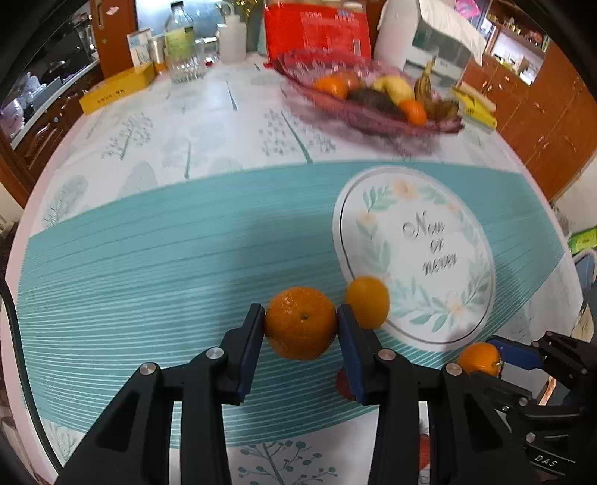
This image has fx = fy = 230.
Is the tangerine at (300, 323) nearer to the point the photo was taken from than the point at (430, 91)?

Yes.

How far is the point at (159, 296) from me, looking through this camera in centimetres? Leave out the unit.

15.0

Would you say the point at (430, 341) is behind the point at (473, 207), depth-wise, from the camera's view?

No.

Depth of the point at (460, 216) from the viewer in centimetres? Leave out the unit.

22.3

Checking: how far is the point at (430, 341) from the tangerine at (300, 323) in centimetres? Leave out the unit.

12.4

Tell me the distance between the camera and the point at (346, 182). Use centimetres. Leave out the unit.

21.9

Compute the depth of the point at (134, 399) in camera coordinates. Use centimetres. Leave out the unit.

4.9

